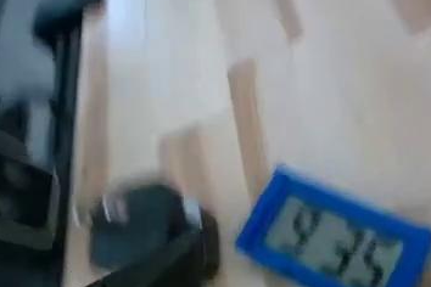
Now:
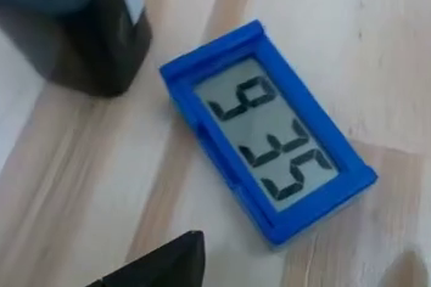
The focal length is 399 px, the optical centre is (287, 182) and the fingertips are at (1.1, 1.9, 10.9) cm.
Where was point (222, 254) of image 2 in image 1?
out of view
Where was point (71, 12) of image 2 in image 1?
[158, 247]
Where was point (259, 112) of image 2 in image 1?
[318, 233]
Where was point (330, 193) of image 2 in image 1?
[407, 265]
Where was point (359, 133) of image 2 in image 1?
[404, 199]
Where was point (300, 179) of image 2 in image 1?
[377, 267]
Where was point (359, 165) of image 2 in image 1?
[413, 231]
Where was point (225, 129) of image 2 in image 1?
[302, 259]
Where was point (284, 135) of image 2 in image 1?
[346, 239]
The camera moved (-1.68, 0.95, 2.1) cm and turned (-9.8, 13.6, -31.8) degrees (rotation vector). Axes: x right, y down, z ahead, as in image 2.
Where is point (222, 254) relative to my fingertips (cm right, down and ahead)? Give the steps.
Same point in image 1: out of view, so can't triangulate
Depth by eye ~ 11.5 cm
Right of the camera = (x - centre x) * depth / focal length = (222 - 287) * 11.5 / 399 = -1.9 cm
Down from the camera = (y - centre y) * depth / focal length = (254 - 182) * 11.5 / 399 = 2.1 cm
Offset = (right, down, depth) - fingertips = (-1.9, 2.1, 11.5) - (1.1, 1.9, 10.9) = (-3.0, 0.2, 0.6) cm
Would closing now pinch that exact spot? maybe
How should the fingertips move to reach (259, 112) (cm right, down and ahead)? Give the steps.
Same point in image 1: (318, 233)
Lens distortion: small
Corrected for the turn = (318, 233) rotated by (9.8, -13.6, 31.8) degrees = (214, 151)
Disparity in x = 214 - 259 = -45 px
Pixels from centre = 214 - 287 = -73 px
Depth = (focal length * move right - pixels from centre * move ahead) / disparity = (399 * (-1.68) - (-73) * 2.1) / (-45) = (-670.32 - (-153.3)) / (-45) = -517.02 / (-45) = 11.5 cm
Right of the camera = (x - centre x) * depth / focal length = (259 - 287) * 11.5 / 399 = -0.8 cm
Down from the camera = (y - centre y) * depth / focal length = (112 - 182) * 11.5 / 399 = -2.0 cm
Offset = (right, down, depth) - fingertips = (-0.8, -2.0, 11.5) - (1.1, 1.9, 10.9) = (-1.9, -3.9, 0.6) cm
Would closing now pinch that exact spot? no
